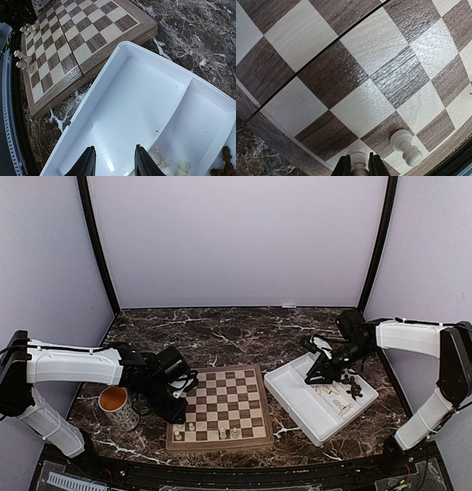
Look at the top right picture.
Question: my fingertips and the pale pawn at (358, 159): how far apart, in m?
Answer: Around 0.010 meters to the pale pawn at (358, 159).

